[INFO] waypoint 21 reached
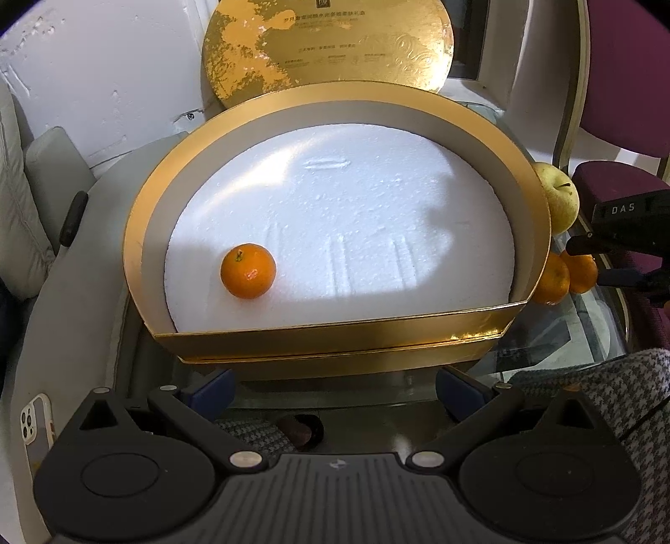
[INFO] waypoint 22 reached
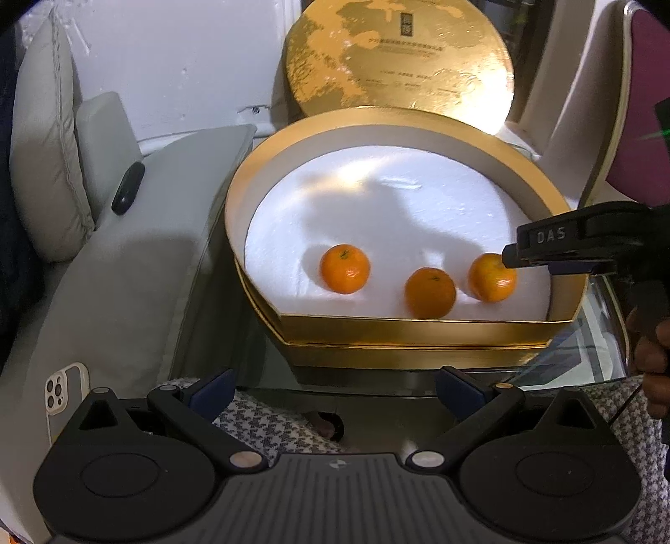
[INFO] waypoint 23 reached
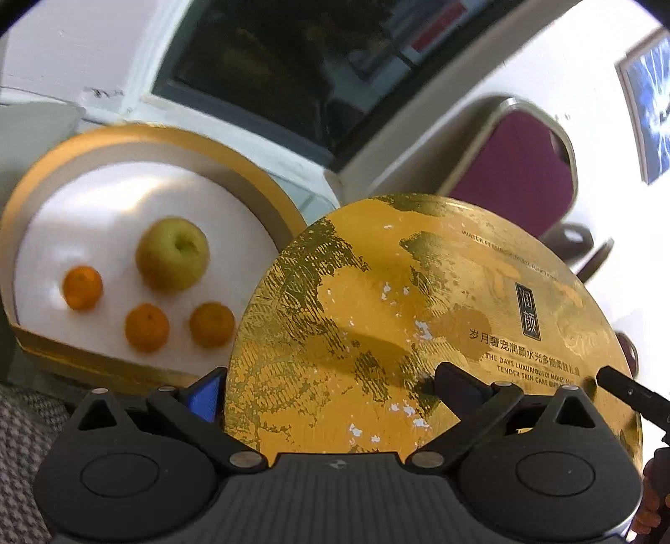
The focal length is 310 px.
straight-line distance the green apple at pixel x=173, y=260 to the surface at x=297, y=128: 48.2 cm
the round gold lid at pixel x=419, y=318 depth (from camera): 16.7 cm
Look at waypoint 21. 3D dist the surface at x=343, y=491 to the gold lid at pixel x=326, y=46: 46.2 cm
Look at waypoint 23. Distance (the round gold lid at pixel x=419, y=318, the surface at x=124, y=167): 40.0 cm
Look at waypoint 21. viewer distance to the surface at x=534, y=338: 23.8 cm
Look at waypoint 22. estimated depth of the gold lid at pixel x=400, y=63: 36.4 cm
